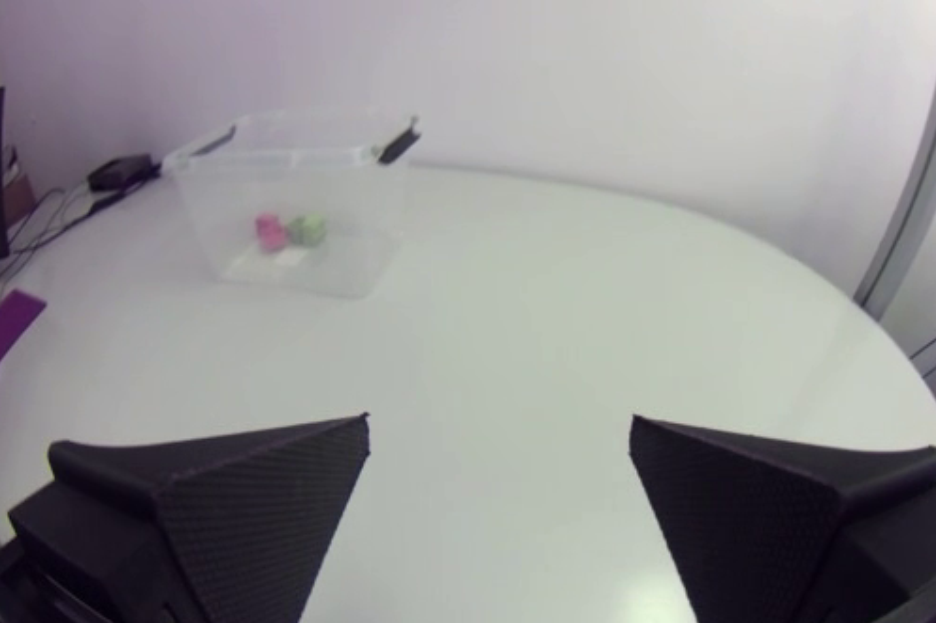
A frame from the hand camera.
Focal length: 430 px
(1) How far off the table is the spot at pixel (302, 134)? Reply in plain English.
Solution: It's 14.7cm up.
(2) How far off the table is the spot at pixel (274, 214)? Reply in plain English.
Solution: Its height is 10.6cm.
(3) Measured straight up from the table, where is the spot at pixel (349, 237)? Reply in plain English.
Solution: It's 8.0cm up.
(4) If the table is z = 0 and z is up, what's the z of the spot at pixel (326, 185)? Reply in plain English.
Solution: Its height is 14.1cm.
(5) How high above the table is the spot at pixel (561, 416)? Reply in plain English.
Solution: Its height is 0.0cm.
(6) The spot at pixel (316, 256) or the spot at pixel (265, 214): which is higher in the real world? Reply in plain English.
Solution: It's the spot at pixel (265, 214).
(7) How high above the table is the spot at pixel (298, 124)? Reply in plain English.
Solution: It's 16.1cm up.
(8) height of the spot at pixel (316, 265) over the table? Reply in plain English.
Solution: It's 4.0cm up.
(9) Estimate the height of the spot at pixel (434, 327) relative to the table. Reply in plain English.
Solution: It's 0.0cm up.
